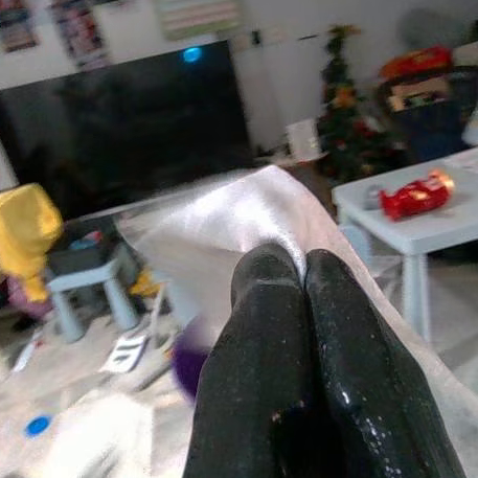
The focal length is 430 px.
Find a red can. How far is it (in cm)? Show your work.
Position in the image: (415, 194)
Edge pixels: (382, 210), (453, 183)
Apparent size = sqrt((453 - 382)^2 + (210 - 183)^2) = 76 px
Real size ≈ 18.5 cm
Depth = focal length * real size / apparent size = 430 * 18.5 / 76 = 104.7 cm
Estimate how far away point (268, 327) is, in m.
0.064
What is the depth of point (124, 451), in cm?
113.0
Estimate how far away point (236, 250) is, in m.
0.107
